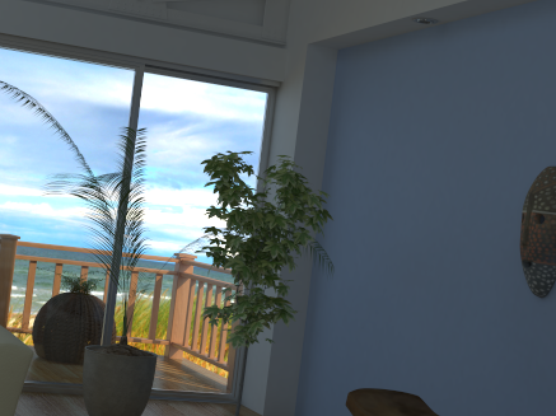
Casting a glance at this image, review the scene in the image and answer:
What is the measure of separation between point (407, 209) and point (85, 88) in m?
2.07

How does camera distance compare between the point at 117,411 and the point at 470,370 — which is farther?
the point at 117,411

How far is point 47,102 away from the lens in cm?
645

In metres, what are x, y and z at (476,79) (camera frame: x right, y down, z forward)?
(0.92, -0.60, 5.28)

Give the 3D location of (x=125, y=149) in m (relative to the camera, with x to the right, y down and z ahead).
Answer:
(-0.83, -0.32, 6.07)

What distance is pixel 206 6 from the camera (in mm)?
6832

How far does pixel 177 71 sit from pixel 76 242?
119 centimetres

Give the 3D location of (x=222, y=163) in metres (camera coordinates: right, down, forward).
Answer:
(-0.22, -0.18, 4.51)

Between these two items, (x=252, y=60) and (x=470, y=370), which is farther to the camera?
(x=252, y=60)

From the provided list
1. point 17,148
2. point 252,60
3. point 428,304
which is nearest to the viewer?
point 428,304

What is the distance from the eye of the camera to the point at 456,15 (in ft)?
17.7

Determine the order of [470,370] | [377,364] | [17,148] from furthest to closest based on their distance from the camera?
[17,148] → [377,364] → [470,370]

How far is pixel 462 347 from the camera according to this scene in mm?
5114

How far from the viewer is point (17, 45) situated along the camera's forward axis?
6351 millimetres

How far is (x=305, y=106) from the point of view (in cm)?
666

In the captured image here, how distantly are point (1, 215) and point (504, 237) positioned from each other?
2931 mm

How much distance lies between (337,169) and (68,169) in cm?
156

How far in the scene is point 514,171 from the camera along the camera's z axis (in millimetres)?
4904

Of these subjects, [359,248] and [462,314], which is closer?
[462,314]

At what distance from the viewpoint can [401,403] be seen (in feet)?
14.6

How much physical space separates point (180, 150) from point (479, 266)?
2.37 metres

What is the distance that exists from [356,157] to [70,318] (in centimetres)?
190

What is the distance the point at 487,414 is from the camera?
487 centimetres
